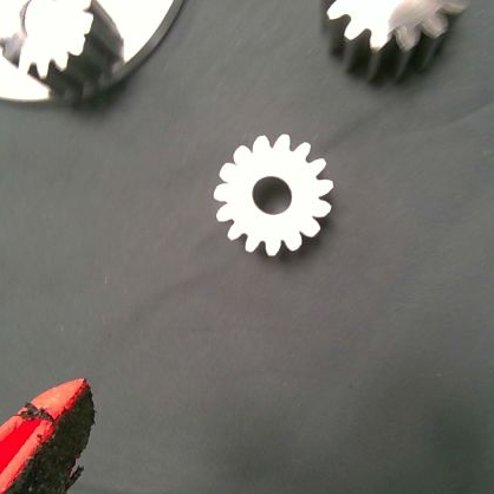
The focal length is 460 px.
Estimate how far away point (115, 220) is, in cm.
19.5
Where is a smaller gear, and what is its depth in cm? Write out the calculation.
Position in the image: (266, 171)
Edge pixels: (242, 234), (310, 149)
Span in pixels = √((310 - 242)² + (234 - 149)²) = 109 px
Physical span ≈ 3.9 cm
Depth = focal length × physical span / span in pixels = 460 × 3.9 / 109 = 16.5 cm
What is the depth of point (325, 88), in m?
0.181
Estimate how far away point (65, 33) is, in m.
0.159
